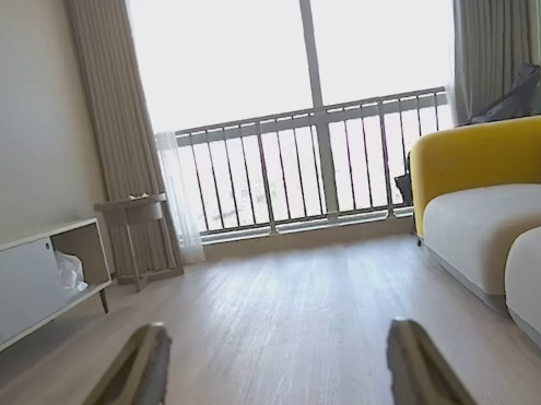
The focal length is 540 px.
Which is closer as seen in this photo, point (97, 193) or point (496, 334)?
point (496, 334)

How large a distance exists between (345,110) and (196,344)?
231.4 cm

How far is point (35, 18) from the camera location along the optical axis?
321.9cm

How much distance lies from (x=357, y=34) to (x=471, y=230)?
2.278 m

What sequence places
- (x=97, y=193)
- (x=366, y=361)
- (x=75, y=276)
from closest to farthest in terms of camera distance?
1. (x=366, y=361)
2. (x=75, y=276)
3. (x=97, y=193)

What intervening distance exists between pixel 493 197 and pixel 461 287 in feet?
1.254

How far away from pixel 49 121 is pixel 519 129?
2.509m

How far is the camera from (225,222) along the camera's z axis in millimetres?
3953

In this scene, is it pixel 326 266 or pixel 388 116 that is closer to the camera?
pixel 326 266

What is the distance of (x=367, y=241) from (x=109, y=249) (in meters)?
1.637

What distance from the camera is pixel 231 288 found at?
2.791m

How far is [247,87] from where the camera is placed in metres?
3.898

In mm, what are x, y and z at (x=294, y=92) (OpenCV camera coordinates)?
(170, -764, 3875)

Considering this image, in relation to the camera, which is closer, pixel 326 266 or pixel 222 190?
pixel 326 266

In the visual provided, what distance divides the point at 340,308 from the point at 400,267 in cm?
62.8

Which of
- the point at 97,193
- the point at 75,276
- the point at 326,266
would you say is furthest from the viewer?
the point at 97,193

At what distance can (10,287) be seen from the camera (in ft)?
6.319

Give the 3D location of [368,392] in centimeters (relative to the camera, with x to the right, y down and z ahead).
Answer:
(26.2, 50.7, 140.0)

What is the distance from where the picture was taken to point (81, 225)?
2.593 meters

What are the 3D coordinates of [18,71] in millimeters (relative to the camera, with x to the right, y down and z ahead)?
(-1334, -688, 2928)

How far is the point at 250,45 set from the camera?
3.879 m

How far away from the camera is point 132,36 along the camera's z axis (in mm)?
3603

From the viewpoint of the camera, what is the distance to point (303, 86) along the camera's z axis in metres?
3.867
